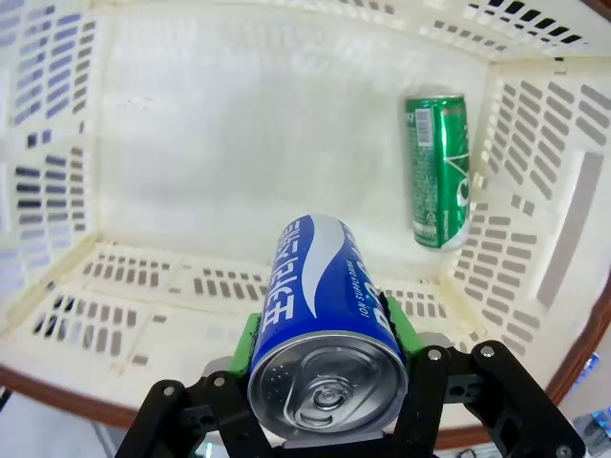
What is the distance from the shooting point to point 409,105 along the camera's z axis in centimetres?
26.5

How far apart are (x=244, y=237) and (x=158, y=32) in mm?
210

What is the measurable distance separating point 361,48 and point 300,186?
0.136 meters

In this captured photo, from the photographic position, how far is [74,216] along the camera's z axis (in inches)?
10.60

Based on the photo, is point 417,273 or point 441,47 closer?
point 441,47

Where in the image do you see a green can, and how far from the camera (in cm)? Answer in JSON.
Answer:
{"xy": [439, 171], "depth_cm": 26.2}

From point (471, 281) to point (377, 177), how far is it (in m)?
0.129

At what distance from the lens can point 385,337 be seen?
0.105 metres

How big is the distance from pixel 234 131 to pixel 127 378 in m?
0.215

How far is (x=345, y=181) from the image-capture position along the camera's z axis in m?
0.311

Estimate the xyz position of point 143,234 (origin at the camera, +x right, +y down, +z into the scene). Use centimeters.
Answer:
(-16.3, -0.1, 32.1)

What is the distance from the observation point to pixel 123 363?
0.186 meters

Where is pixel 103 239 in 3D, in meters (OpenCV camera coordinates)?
(-0.211, 0.005, 0.319)

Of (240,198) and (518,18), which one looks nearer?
(518,18)

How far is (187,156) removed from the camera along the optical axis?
296mm

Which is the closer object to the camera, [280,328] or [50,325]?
[280,328]

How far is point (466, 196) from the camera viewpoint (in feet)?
0.895

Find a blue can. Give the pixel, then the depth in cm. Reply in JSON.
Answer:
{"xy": [321, 277], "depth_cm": 13.3}

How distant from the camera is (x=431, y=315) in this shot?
0.294 m
